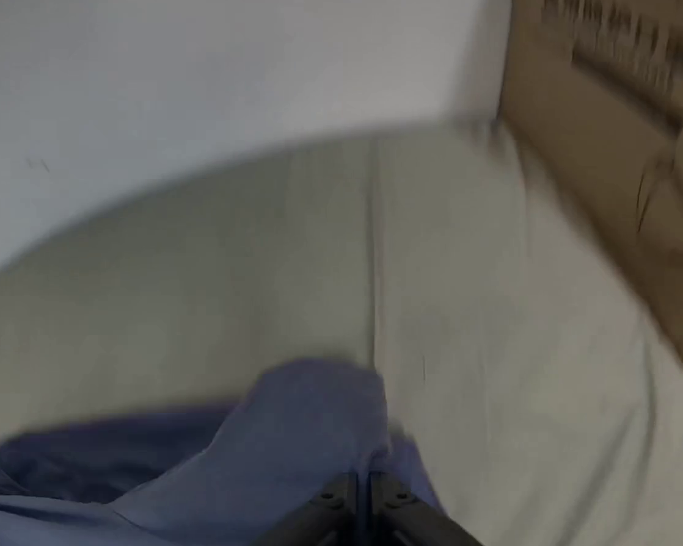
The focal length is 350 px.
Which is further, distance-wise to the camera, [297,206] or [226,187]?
[226,187]

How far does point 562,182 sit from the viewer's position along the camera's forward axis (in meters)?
0.47

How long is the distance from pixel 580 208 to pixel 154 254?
629 millimetres

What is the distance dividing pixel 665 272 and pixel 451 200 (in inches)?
11.81

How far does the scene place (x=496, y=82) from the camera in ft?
1.99

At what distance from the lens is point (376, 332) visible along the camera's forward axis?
0.34 meters

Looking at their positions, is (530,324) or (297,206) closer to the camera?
(530,324)

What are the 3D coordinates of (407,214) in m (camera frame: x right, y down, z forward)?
(0.084, -0.078, 0.447)

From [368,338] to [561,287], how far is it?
0.761 ft

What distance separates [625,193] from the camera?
0.35 metres

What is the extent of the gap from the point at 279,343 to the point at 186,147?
47.9 cm

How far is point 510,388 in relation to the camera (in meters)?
0.28

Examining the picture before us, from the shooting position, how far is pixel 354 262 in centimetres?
40.3

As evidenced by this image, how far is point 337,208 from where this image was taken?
473 millimetres

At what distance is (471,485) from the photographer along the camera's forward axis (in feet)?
0.76

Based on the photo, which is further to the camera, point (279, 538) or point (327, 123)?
point (327, 123)

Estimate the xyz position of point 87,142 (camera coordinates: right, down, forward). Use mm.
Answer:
(-487, -275, 538)

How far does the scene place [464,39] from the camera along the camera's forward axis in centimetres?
53.7

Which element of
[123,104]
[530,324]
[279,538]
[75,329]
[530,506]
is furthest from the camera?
[123,104]

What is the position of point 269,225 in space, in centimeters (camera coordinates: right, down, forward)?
(-9.8, -6.6, 46.9)

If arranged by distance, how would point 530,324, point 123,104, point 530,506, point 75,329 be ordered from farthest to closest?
point 123,104 → point 75,329 → point 530,324 → point 530,506

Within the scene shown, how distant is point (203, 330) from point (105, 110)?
484 millimetres

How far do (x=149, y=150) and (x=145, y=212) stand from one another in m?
0.14
